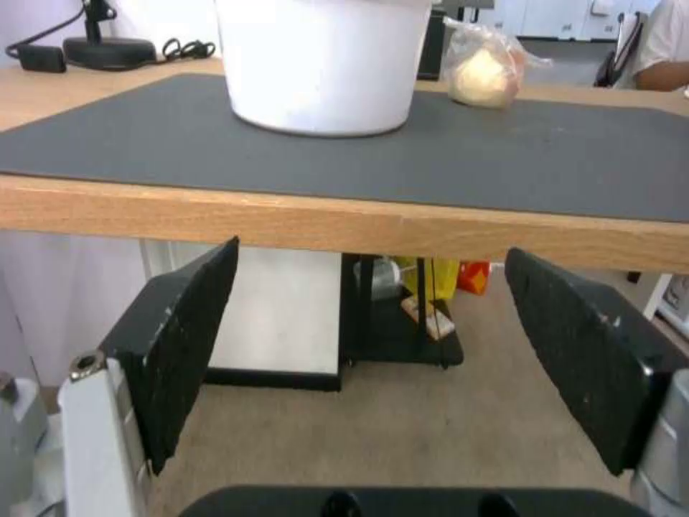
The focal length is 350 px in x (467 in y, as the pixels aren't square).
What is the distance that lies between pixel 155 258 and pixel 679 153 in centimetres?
107.0

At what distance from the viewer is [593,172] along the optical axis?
29.4cm

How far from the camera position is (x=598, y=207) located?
23.9 centimetres

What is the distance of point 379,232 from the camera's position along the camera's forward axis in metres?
0.223

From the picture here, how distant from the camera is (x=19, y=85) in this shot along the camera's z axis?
429 mm

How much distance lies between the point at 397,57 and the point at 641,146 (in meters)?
0.285

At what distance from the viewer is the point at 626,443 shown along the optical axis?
0.242 ft

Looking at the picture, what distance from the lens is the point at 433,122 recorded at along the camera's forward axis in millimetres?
395

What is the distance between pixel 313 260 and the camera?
3.378 ft

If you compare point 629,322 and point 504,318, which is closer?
point 629,322

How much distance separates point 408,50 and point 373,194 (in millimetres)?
143

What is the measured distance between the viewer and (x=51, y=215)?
22.4cm

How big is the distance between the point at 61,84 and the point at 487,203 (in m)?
0.534

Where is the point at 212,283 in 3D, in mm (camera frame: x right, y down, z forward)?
(-42, 6, 111)

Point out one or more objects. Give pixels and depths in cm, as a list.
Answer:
- small bag (482,75): 46.4 cm
- bowl (321,65): 28.6 cm

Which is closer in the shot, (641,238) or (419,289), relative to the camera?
(641,238)

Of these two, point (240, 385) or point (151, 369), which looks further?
point (240, 385)

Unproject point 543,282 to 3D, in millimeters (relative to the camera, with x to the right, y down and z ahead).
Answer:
(57, 5, 97)
